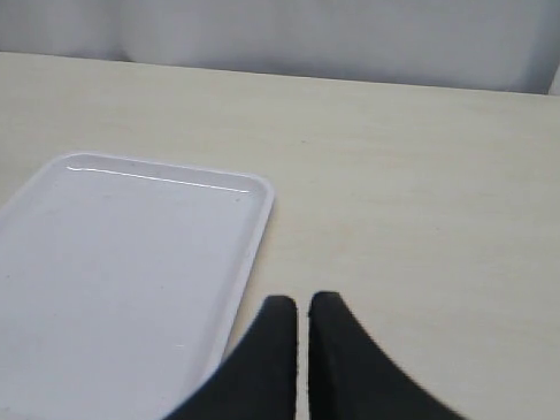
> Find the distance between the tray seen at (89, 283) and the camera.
Roughly 0.385 m from the viewpoint.
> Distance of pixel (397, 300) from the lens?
Depth: 0.389 m.
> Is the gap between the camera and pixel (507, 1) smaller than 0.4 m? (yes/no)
No.
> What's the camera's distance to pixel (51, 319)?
Pixel (51, 319) sits about 0.359 m away.
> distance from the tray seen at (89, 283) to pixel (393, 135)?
~0.341 m
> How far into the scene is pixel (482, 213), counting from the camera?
0.479 m, roughly.
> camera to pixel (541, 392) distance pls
It's about 0.336 m away.
